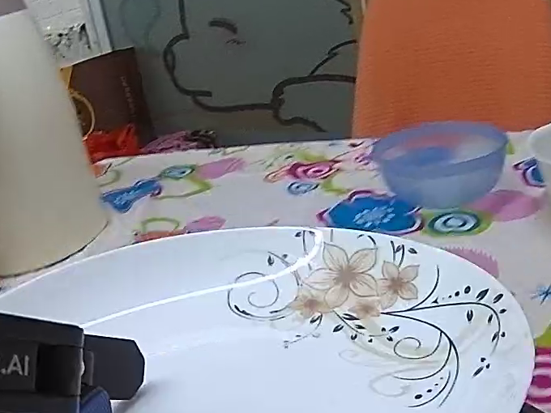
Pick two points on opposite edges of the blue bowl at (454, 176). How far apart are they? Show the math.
Real size ≈ 8.6 cm
Opposite edges: (380, 169), (504, 162)
Size in the image = √((504 − 380)² + (169 − 162)²) = 124 px
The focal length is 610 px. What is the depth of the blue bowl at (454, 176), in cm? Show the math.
Depth = focal length × real size ÷ size in the image = 610 × 8.6 ÷ 124 = 42.3 cm
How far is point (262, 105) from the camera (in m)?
1.719
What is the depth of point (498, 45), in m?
0.891
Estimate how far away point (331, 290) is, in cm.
19.5
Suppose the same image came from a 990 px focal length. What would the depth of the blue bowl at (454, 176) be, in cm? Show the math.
Depth = focal length × real size ÷ size in the image = 990 × 8.6 ÷ 124 = 68.7 cm
